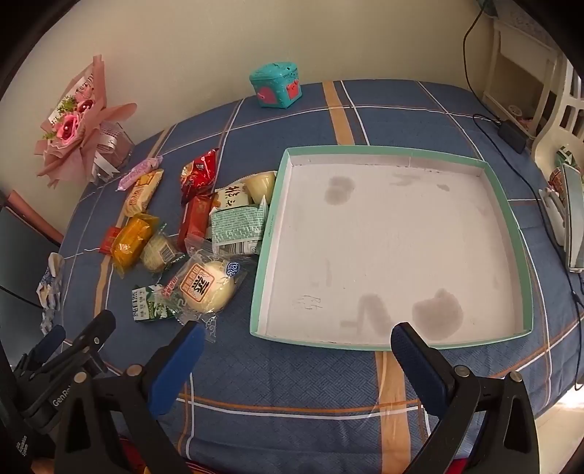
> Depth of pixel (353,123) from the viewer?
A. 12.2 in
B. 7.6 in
A.
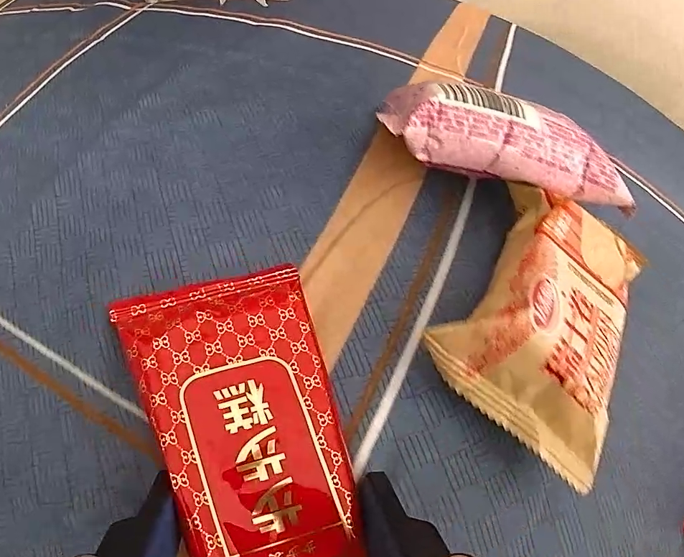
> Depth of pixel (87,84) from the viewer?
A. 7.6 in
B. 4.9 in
A.
